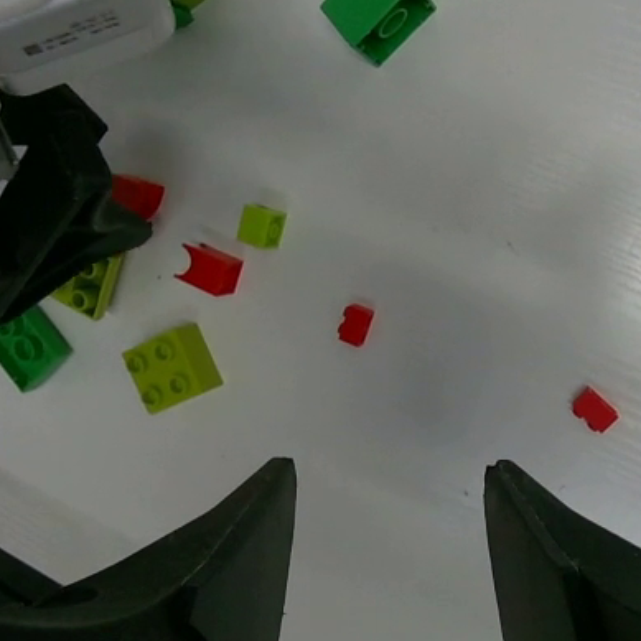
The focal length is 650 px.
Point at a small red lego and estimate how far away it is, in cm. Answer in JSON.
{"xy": [215, 271], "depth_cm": 27.9}
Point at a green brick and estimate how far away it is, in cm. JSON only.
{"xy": [170, 368], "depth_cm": 28.8}
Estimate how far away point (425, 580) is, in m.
0.299
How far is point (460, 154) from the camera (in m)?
0.255
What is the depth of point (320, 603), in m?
0.317
